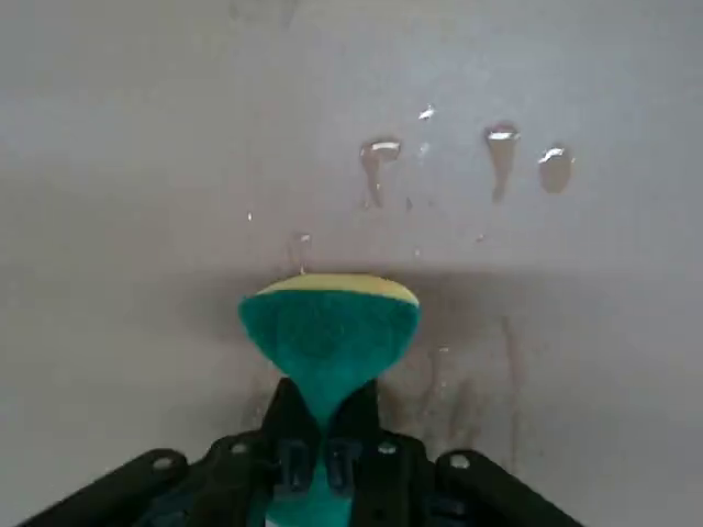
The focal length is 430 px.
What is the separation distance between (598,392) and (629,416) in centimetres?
1.5

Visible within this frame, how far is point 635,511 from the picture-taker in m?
0.168

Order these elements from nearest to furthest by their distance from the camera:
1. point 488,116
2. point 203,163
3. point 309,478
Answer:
1. point 309,478
2. point 488,116
3. point 203,163

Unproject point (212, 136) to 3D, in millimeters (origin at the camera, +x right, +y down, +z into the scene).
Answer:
(-59, -54, 174)

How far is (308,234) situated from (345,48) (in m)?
0.073

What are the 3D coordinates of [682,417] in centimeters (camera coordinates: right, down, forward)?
(12.4, 5.7, 16.0)

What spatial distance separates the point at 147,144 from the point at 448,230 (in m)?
0.131

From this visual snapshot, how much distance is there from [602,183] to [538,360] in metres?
0.070

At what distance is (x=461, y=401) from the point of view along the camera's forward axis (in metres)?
0.173

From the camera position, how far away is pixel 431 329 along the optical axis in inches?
6.72

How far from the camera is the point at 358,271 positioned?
0.565 ft

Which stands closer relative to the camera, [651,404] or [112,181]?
[651,404]

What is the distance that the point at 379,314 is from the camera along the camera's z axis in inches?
5.07

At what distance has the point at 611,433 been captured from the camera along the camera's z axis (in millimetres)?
165

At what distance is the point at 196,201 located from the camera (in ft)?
0.589

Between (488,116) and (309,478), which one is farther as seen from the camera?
(488,116)

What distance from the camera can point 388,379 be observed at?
0.177 metres

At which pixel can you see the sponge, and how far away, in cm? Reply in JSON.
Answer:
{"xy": [328, 335], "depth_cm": 12.8}
